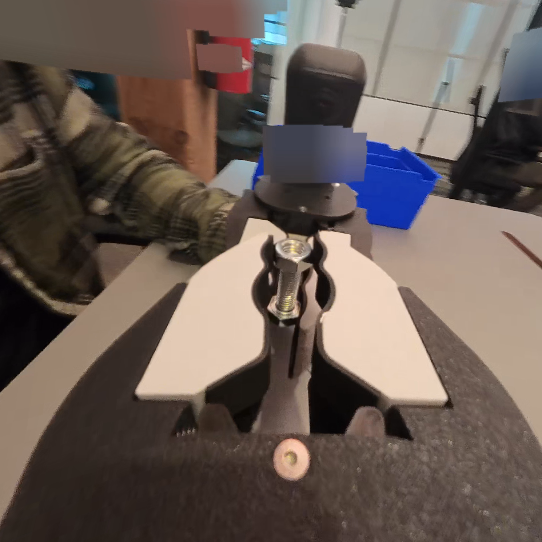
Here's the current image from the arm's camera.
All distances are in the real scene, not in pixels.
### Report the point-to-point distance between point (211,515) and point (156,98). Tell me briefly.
The distance separating point (211,515) and point (156,98) is roughly 80.2cm.

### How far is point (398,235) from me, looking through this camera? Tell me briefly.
Point (398,235) appears at a camera distance of 47.9cm.

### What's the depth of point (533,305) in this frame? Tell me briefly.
The picture puts point (533,305) at a depth of 36.3cm.

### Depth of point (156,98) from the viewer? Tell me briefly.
From the viewpoint of this photo, point (156,98) is 67.4cm away.

